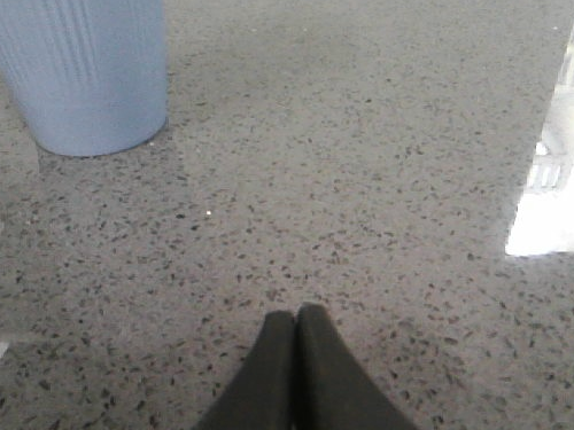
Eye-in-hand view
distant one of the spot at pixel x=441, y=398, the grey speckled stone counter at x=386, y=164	the grey speckled stone counter at x=386, y=164
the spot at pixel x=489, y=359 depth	15 centimetres
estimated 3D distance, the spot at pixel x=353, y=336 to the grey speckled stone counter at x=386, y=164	9 centimetres
